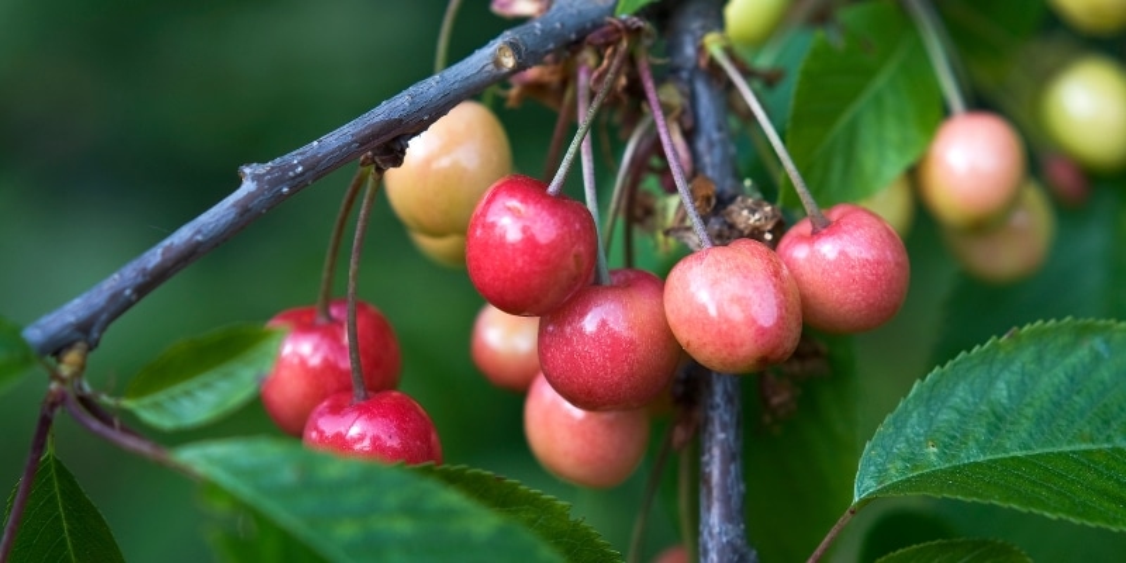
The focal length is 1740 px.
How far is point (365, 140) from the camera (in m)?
0.253
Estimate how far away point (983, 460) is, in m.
0.270
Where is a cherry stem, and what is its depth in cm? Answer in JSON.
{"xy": [355, 282], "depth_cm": 28.0}
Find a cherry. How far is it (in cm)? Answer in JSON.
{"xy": [528, 247], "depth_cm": 25.8}
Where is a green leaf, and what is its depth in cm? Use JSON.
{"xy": [203, 377], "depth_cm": 23.4}
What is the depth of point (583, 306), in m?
0.268
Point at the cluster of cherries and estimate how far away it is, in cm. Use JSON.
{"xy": [334, 396], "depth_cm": 28.3}
